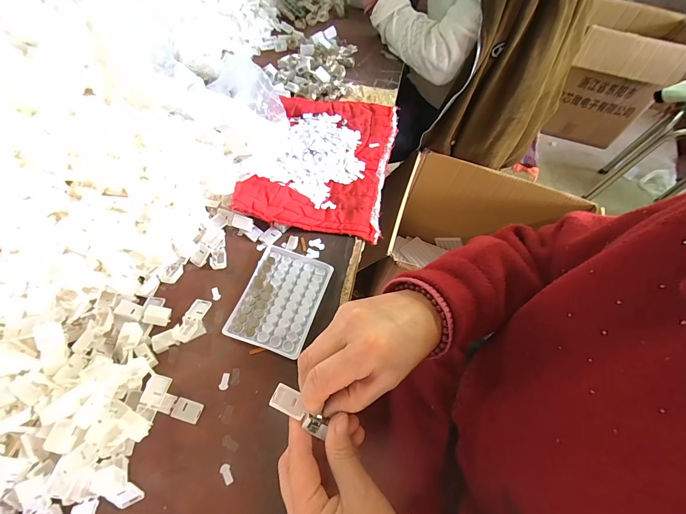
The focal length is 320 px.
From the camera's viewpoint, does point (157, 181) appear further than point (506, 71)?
No

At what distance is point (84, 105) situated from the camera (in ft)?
1.235

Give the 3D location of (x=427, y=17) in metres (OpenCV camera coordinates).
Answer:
(0.171, -0.489, 0.662)

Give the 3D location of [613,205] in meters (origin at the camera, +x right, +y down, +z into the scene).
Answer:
(1.330, -0.250, 1.589)

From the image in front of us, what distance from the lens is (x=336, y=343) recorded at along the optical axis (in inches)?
8.79

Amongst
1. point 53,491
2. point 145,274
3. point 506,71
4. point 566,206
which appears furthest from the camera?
point 566,206

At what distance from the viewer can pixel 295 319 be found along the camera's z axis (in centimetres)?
39.0

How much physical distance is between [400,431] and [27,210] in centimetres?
48.6

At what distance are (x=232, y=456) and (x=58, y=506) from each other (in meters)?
0.146

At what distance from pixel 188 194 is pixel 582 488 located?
0.468 meters

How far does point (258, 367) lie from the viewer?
360 mm

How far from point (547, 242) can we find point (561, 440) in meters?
0.202

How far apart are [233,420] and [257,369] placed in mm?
54

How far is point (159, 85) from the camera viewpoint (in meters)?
0.433

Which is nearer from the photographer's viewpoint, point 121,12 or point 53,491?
point 53,491

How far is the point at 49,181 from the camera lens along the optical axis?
34.7 centimetres

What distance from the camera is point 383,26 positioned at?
70.7cm

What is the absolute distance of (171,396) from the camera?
1.086 ft

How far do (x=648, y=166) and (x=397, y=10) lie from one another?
5.896 feet

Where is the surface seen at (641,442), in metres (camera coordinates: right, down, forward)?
(0.156, 0.097, 0.168)

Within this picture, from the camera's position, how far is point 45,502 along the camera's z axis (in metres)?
0.271

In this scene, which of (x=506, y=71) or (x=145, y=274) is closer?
(x=145, y=274)

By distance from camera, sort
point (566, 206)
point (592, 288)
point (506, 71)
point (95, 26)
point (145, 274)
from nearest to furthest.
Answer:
point (592, 288) → point (145, 274) → point (95, 26) → point (506, 71) → point (566, 206)
